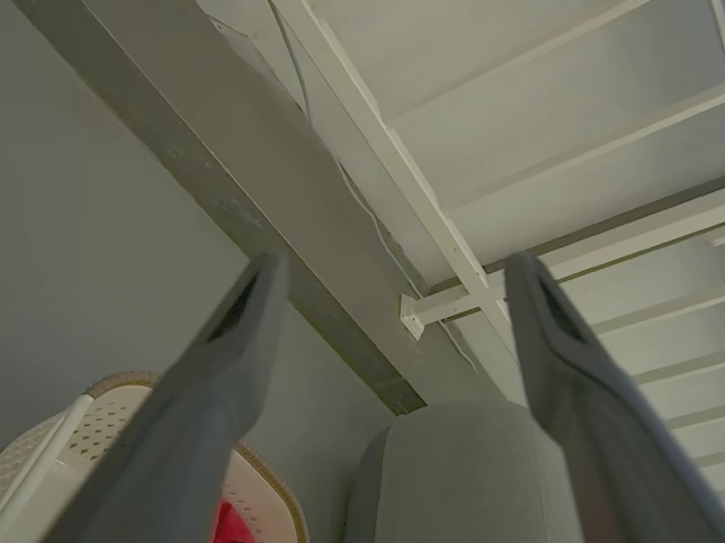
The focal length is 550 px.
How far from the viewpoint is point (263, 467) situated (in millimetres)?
546

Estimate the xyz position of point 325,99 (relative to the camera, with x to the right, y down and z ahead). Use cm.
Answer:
(-7.0, -33.2, 102.8)

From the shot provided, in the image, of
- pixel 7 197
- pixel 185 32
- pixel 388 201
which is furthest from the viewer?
pixel 388 201

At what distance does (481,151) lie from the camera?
1094 mm

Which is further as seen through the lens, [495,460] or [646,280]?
[646,280]

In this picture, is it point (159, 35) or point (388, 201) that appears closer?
point (159, 35)

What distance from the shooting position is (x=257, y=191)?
2.635ft

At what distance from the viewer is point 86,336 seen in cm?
57.6

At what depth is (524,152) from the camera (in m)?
1.086

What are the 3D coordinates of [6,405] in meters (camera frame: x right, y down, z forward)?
(-0.314, 0.118, 0.486)

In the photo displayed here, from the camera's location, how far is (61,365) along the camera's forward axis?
541 mm

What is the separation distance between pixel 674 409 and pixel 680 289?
0.289m

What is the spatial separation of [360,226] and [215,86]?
392 mm

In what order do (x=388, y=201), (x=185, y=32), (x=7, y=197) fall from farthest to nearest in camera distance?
(x=388, y=201)
(x=185, y=32)
(x=7, y=197)

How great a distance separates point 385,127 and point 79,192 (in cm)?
43.7

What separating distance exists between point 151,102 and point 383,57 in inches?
18.58

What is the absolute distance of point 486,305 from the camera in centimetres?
105.2

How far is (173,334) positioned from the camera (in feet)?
2.230

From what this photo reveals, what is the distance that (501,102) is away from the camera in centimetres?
102.1

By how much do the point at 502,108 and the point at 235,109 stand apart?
0.510m

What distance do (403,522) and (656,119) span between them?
2.203ft

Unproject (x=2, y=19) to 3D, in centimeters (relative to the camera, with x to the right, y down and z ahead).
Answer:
(-41.4, -29.0, 60.6)

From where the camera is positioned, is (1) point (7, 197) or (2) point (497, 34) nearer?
(1) point (7, 197)
